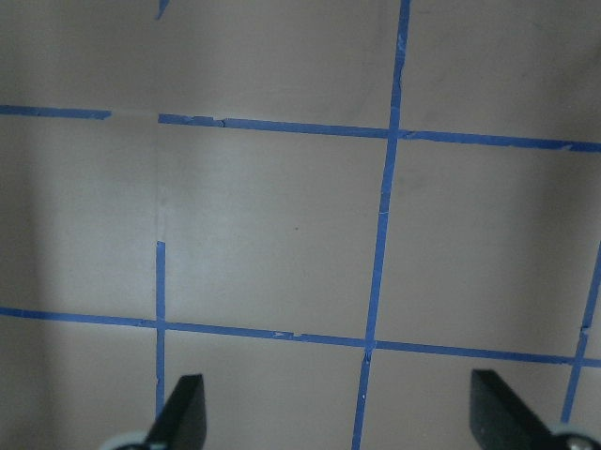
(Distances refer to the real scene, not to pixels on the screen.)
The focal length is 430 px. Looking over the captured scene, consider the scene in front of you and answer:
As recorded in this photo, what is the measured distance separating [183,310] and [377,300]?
228 millimetres

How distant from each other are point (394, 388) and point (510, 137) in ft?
1.029

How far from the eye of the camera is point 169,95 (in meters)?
0.463

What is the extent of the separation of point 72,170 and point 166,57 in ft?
0.541

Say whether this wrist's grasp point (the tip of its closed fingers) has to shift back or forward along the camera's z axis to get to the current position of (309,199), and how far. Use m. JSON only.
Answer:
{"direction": "forward", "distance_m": 0.318}

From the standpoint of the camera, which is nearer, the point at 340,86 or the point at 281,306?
the point at 340,86

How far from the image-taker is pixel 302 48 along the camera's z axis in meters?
0.447

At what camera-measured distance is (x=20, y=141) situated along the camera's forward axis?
0.482m

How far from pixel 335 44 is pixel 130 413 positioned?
1.646 feet

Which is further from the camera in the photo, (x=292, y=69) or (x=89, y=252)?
(x=89, y=252)

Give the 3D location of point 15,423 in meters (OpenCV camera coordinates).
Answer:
(-0.375, 0.260, 0.556)

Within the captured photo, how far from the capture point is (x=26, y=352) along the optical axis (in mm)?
534

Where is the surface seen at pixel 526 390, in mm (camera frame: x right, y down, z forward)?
(259, 198, 509)

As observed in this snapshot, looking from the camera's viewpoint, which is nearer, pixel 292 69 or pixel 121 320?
pixel 292 69

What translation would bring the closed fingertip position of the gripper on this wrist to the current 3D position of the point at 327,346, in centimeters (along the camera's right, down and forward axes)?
(1.4, 8.6, 35.2)

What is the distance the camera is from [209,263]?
49.9 centimetres

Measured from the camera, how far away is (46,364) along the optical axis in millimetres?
536

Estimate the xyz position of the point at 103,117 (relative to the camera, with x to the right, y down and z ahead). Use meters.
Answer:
(-0.220, -0.114, 0.472)

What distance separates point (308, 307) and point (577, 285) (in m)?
0.301

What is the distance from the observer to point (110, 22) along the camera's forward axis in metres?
0.451

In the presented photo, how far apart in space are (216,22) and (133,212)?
0.224 metres

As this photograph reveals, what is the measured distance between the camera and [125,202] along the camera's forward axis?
490 mm

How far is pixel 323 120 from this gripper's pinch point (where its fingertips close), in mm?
344

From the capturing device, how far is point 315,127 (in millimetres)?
462

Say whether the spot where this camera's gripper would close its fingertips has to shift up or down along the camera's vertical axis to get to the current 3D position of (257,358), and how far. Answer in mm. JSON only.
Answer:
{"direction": "down", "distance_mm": 103}
